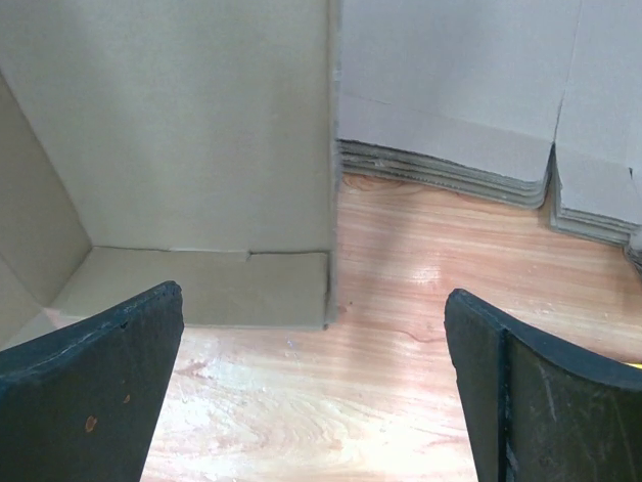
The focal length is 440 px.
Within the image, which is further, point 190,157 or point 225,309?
point 225,309

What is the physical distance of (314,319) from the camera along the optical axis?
0.285 metres

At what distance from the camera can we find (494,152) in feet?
0.969

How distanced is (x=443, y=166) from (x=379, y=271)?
0.086 meters

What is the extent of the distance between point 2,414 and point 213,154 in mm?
203

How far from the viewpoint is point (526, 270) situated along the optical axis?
310mm

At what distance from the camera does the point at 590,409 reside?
0.063 m

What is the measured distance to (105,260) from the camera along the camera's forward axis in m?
0.311

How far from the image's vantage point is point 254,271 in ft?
1.012

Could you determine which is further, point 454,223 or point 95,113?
point 454,223

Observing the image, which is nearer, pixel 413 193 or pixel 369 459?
pixel 369 459

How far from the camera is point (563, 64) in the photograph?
12.84 inches

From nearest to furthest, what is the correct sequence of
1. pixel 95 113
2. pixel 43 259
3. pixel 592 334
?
pixel 95 113 → pixel 43 259 → pixel 592 334

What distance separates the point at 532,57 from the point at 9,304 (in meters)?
0.392

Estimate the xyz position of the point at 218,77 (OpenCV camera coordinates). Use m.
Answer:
(-0.052, -0.083, 0.222)

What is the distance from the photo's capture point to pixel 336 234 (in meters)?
0.298

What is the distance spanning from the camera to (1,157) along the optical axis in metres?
0.233

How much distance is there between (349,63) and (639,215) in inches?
9.10

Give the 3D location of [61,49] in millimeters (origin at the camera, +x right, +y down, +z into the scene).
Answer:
(-129, -95, 219)

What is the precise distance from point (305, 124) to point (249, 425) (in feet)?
0.664

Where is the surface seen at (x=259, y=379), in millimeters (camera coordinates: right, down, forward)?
(-43, 96, 306)

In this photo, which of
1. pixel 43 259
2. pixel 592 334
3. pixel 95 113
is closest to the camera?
pixel 95 113

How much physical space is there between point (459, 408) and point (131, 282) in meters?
0.238
